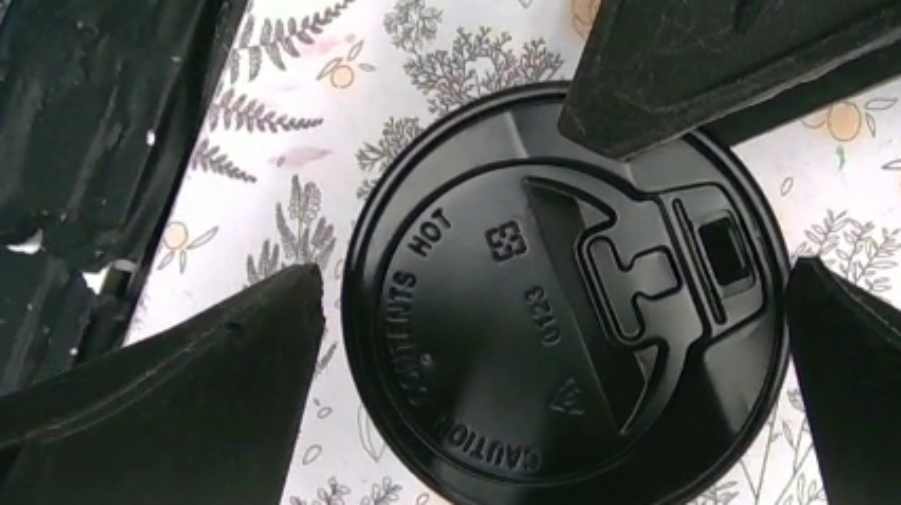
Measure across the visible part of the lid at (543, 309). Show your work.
Actual size ≈ 8.4 cm
Edges: (354, 241), (775, 394)
Size in the image = √((775 − 354)² + (394 − 241)²) = 448 px
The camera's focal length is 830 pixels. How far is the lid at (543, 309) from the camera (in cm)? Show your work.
Depth = focal length × actual size ÷ size in the image = 830 × 8.4 ÷ 448 = 15.6 cm
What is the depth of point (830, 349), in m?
0.126
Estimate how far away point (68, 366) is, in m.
0.262
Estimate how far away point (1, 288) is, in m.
0.265
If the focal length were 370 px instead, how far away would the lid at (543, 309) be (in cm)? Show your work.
Depth = focal length × actual size ÷ size in the image = 370 × 8.4 ÷ 448 = 6.9 cm
